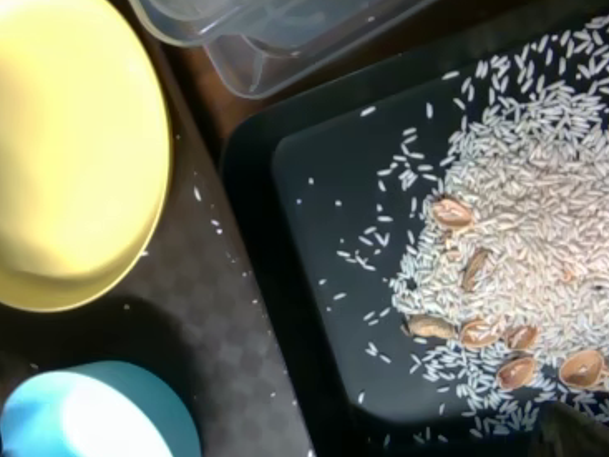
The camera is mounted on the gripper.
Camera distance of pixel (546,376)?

about 9.7 inches

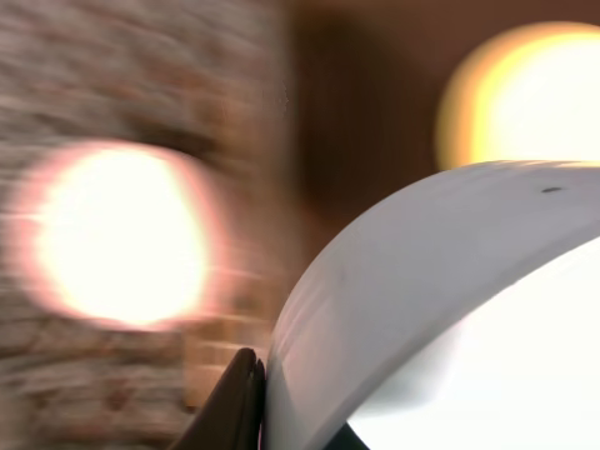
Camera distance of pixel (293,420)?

about 2.5 inches

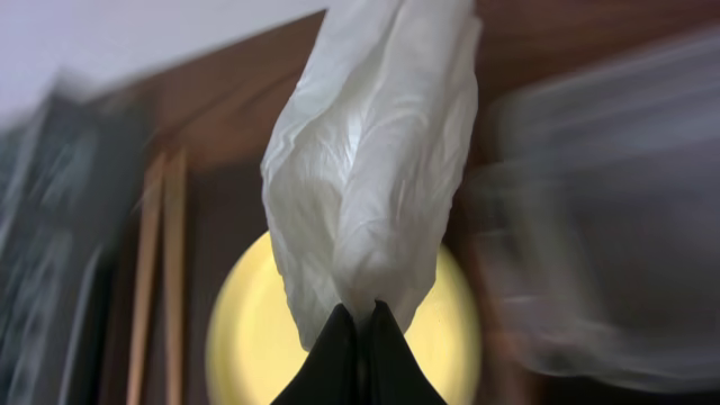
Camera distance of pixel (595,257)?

about 9.0 inches

